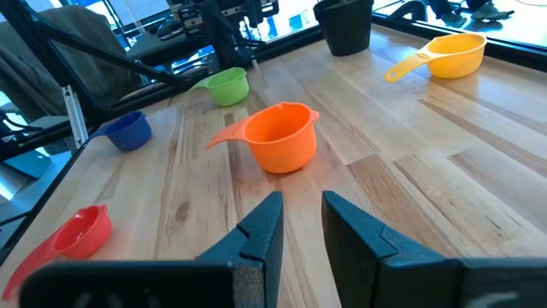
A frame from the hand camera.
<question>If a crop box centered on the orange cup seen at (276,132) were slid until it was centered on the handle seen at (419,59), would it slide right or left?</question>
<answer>right</answer>
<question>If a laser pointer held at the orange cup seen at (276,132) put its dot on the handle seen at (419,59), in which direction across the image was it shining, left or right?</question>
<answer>right</answer>
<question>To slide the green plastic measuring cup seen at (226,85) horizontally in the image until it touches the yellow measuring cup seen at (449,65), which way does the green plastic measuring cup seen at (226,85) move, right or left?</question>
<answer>right</answer>
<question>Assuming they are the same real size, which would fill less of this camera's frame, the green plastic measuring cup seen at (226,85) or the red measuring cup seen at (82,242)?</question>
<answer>the green plastic measuring cup</answer>
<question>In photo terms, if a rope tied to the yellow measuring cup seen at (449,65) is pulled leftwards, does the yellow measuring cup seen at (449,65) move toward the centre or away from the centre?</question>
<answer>toward the centre</answer>
